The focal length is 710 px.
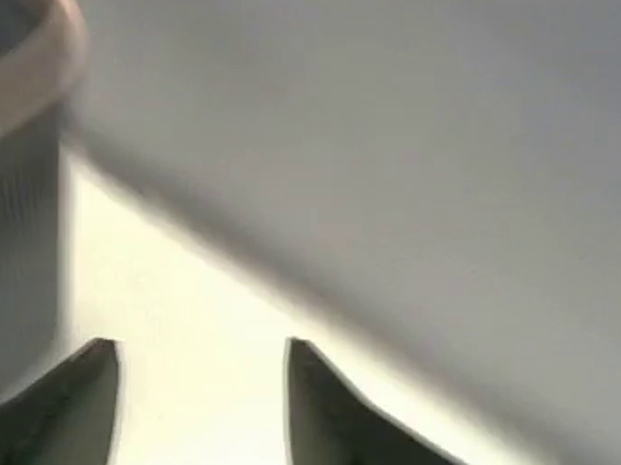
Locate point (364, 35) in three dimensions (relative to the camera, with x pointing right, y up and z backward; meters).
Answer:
(0.034, 0.132, -0.493)

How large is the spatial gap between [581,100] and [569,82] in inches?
0.52

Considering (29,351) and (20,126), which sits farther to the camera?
(29,351)

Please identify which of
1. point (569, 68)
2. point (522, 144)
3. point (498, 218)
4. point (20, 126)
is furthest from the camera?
point (498, 218)

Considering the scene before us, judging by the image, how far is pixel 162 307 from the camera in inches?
24.98

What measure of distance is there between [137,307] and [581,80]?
39.9 centimetres

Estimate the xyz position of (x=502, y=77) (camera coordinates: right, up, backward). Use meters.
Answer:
(0.116, 0.094, -0.457)

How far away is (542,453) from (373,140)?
31.1cm

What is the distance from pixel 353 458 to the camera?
0.085m

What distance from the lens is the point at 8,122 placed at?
1.052 ft

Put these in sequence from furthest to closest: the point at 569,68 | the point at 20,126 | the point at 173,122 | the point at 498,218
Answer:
the point at 173,122
the point at 498,218
the point at 569,68
the point at 20,126

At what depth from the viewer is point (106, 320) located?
61.2 cm

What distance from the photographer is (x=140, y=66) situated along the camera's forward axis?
24.70 inches

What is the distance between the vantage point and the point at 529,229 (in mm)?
508

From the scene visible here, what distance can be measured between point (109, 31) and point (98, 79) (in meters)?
0.060

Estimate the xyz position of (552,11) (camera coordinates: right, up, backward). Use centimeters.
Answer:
(13.4, 12.2, -42.1)

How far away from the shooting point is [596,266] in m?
0.496

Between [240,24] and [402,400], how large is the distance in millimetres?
344

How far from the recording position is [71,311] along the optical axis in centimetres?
61.2

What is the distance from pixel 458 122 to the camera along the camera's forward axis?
49.1 centimetres

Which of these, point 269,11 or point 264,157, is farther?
point 264,157

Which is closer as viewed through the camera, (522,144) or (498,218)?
(522,144)

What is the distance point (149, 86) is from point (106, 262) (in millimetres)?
167
